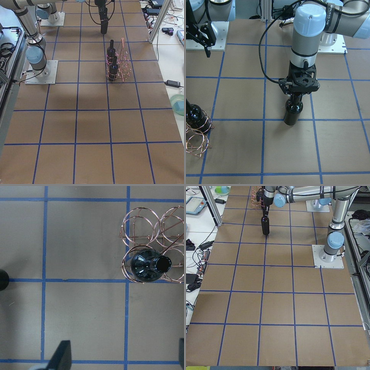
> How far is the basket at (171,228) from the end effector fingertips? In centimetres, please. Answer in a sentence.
I'd put it at 45.0 centimeters.
